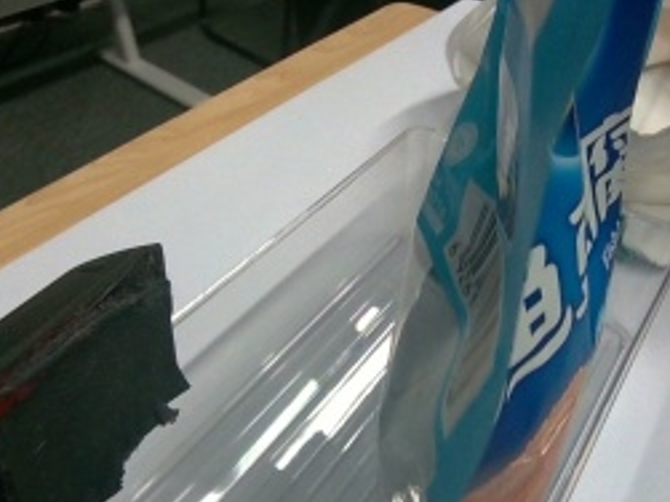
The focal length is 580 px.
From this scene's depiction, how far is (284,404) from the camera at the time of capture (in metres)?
0.293

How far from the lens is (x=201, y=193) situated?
1.365 ft

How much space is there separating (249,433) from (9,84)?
183.6 cm

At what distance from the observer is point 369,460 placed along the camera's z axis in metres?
0.271

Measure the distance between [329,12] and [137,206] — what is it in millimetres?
1304

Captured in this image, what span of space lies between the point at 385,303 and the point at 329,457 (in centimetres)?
9.8

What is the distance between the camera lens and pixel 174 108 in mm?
1662

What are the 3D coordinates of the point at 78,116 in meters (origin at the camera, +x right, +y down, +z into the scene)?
(-0.688, -0.366, 1.651)

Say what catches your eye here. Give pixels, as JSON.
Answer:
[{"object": "pouch", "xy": [540, 198]}]

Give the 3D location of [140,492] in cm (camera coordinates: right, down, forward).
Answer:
(-8.5, 10.7, 26.6)

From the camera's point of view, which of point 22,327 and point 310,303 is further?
point 310,303

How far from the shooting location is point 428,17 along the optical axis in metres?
0.658

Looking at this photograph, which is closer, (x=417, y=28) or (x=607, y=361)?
(x=607, y=361)

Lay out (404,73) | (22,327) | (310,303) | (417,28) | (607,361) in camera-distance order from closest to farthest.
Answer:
(22,327) < (607,361) < (310,303) < (404,73) < (417,28)

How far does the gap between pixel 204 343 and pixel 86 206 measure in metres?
0.176

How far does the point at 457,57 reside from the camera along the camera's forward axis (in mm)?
404

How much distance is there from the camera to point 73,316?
75 millimetres

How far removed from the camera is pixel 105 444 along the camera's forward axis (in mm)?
80
